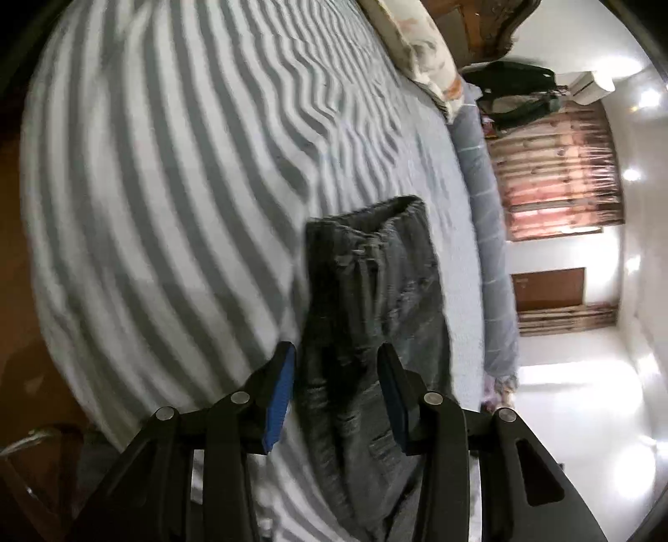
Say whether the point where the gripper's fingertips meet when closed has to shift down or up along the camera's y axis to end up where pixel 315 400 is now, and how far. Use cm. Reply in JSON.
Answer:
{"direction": "down", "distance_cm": 2.5}

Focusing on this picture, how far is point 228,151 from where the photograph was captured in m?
0.091

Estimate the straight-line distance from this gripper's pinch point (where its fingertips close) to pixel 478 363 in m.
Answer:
0.943

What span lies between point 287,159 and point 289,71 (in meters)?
0.069

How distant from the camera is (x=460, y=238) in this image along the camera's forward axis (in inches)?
21.43

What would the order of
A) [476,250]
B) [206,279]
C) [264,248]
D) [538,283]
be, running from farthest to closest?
[538,283] → [476,250] → [264,248] → [206,279]

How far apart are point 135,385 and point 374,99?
286mm

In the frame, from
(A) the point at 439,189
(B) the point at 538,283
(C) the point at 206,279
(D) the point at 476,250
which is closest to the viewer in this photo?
(C) the point at 206,279

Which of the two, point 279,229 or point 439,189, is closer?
point 279,229

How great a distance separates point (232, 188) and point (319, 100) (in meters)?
0.099

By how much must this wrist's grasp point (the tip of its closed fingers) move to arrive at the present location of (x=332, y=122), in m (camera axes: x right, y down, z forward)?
(-0.002, -0.141, 0.018)

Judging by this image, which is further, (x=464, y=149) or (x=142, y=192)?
(x=464, y=149)

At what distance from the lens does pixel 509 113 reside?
1439mm

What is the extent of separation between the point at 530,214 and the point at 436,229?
3.489m

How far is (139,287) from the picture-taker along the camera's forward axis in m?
0.064

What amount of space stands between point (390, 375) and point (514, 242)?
3842 mm

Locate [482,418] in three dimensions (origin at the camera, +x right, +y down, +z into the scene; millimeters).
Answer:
(48, 45, 66)

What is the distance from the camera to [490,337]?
1099 mm

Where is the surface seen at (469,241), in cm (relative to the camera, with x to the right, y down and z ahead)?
(41.4, -12.4, 71.5)

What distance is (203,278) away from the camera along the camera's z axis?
0.274 ft

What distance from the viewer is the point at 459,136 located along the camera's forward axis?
80.4 cm

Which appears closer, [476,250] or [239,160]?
[239,160]

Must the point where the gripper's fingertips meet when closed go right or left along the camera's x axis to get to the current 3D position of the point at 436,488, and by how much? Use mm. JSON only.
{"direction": "right", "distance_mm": 23}

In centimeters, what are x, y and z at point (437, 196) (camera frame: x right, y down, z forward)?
(15.9, -13.3, 36.4)

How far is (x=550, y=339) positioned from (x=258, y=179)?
4.380 metres

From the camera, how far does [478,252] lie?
0.981m

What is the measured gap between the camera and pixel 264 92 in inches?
4.12
